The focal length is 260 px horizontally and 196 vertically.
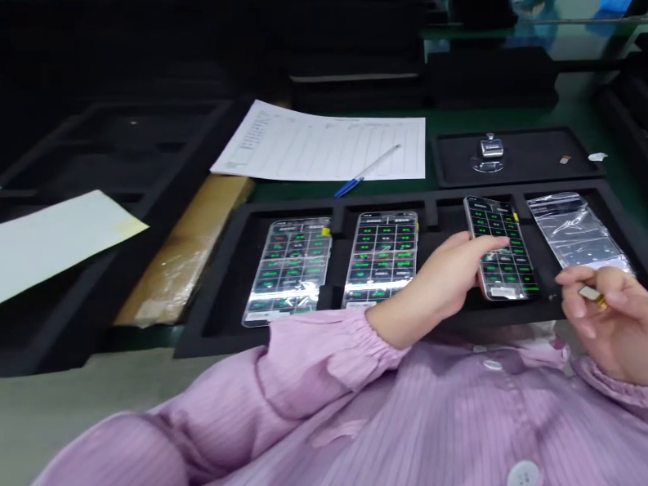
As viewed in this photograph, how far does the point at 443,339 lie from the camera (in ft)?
1.182

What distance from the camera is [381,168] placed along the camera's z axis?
0.407 m

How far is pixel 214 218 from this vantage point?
0.443 m

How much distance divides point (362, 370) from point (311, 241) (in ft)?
0.688

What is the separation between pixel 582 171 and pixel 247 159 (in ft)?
1.626

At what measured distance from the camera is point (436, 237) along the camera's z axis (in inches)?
11.88

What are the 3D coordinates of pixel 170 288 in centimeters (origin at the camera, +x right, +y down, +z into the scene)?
(-14.9, 6.3, 40.2)

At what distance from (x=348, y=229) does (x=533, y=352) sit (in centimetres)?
36.3

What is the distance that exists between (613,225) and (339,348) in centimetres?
33.3

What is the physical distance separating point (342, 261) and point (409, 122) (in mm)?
364

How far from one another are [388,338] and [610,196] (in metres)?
0.336

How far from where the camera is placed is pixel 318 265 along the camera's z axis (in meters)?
0.345

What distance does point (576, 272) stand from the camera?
5.64 inches

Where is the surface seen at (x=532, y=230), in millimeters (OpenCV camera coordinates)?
(240, -17, 254)

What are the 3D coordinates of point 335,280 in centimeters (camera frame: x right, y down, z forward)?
(1.3, 5.5, 32.5)

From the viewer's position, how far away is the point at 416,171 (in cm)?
37.8

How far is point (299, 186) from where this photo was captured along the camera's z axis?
1.488 feet

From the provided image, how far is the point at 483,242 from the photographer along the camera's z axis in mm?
193
